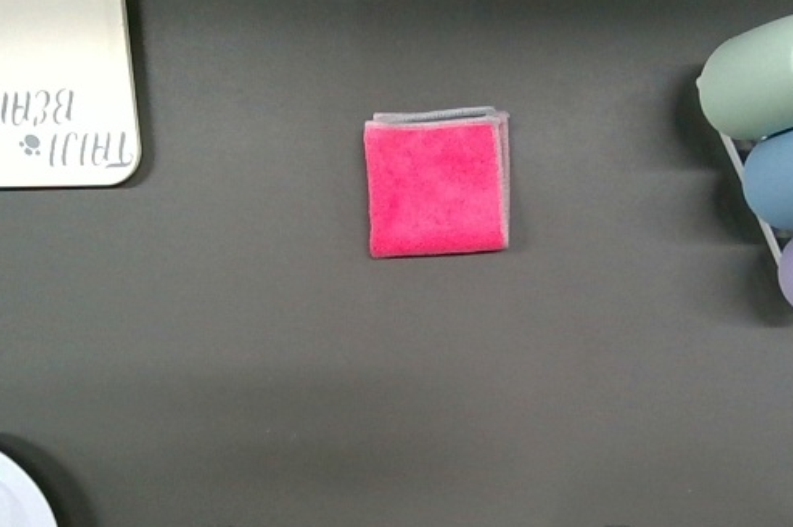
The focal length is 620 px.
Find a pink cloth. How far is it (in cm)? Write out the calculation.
Position in the image: (438, 166)
Edges: (435, 113), (442, 252)
Size in pixels = √((442 − 435)² + (252 − 113)²) = 139 px
Physical size ≈ 11.9 cm
Distance from the camera = focal length × physical size ÷ size in pixels = 620 × 11.9 ÷ 139 = 53.1 cm
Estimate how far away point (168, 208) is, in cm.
56.8
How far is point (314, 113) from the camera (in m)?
0.543
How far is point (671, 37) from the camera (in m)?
0.513
